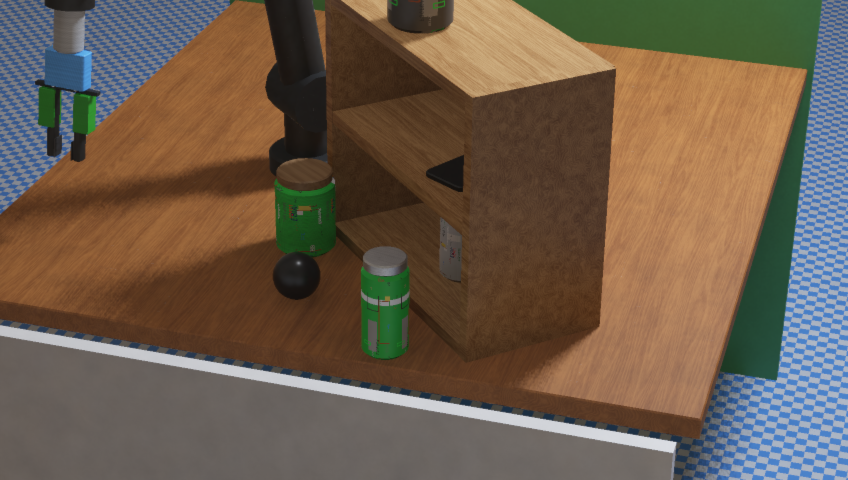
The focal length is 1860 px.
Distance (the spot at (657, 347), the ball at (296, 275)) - 1.6 feet
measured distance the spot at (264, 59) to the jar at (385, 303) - 3.4 feet
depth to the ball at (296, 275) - 8.1 feet
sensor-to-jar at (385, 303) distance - 7.6 feet
